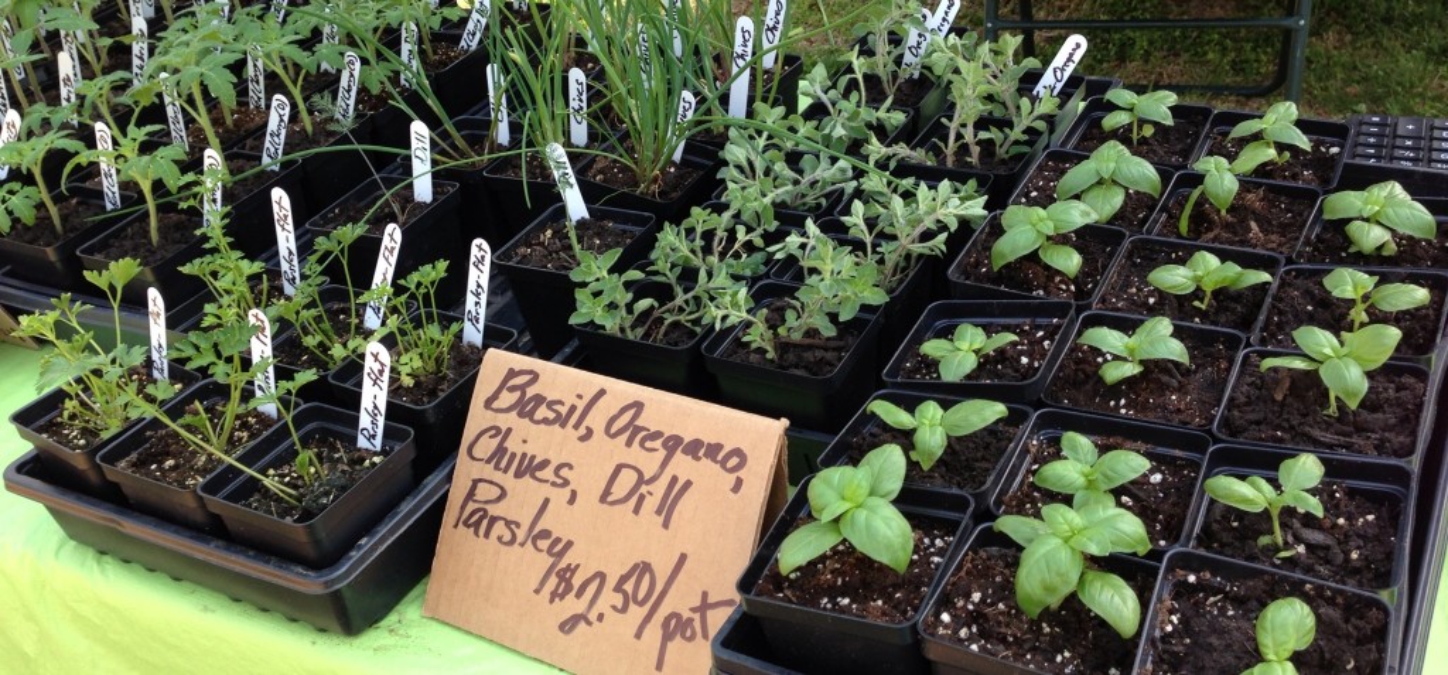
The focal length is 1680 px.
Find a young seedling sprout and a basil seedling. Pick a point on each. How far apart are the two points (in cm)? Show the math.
Young seedling sprout: at (1071, 556), depth ≈ 68.0 cm
Basil seedling: at (1270, 497), depth ≈ 70.8 cm
Gap in the image plane ≈ 9.3 cm
Depth gap = 70.8 − 68.0 = 2.8 cm
Distance = √(gap in the image plane² + depth gap²) = √(9.3² + 2.8²) = 9.7 cm
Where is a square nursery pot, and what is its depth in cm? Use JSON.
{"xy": [1134, 495], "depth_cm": 76.2}
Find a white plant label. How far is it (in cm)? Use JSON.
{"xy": [374, 396], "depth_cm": 84.8}
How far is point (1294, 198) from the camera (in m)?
0.940
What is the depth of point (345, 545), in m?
0.833
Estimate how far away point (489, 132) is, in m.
1.119
